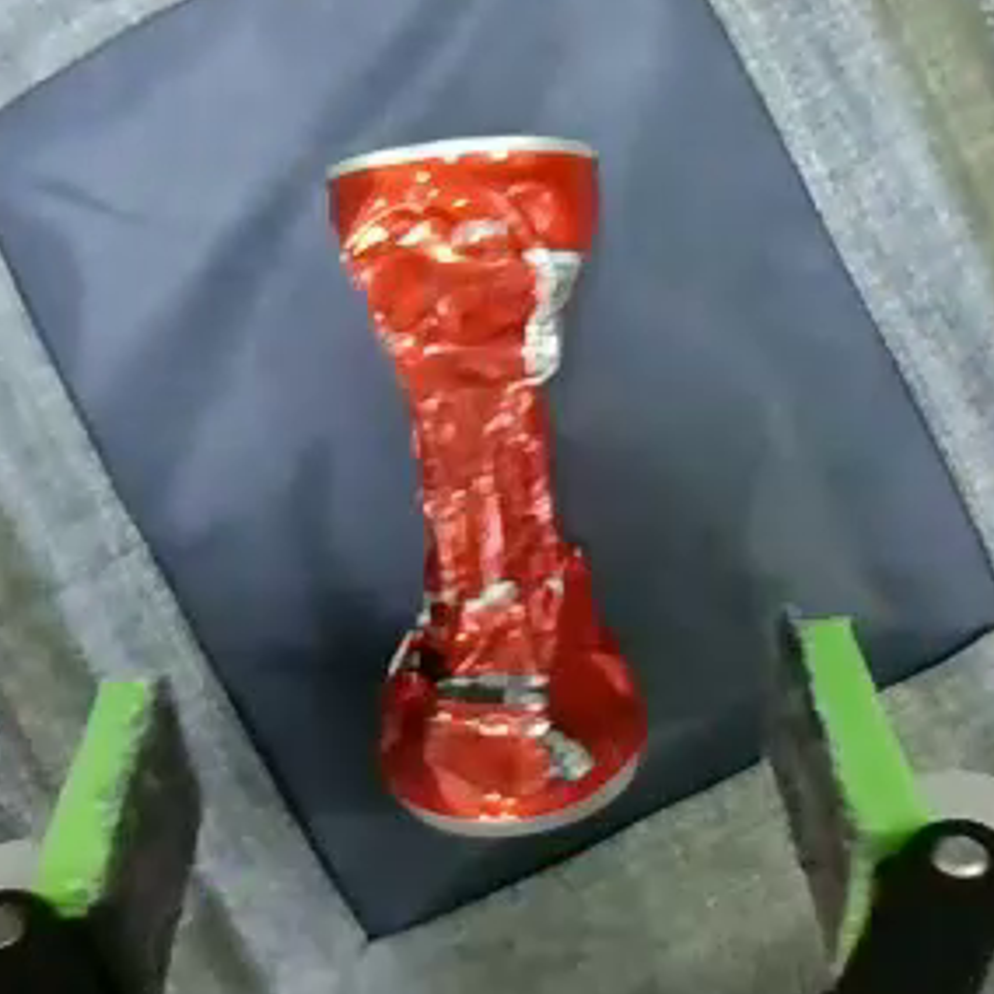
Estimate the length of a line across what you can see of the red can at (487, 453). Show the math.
Real span ~ 12.0 cm
Edge pixels: (460, 146), (521, 829)
Apparent span = sqrt((521 - 460)**2 + (829 - 146)**2) = 686 px
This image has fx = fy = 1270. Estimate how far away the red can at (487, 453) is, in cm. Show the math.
Distance = focal length * real span / apparent span = 1270 * 12.0 / 686 = 22.2 cm
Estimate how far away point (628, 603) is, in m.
0.263
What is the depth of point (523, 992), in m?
0.259
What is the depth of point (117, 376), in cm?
26.6
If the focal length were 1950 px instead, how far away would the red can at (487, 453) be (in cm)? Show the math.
Distance = focal length * real span / apparent span = 1950 * 12.0 / 686 = 34.1 cm
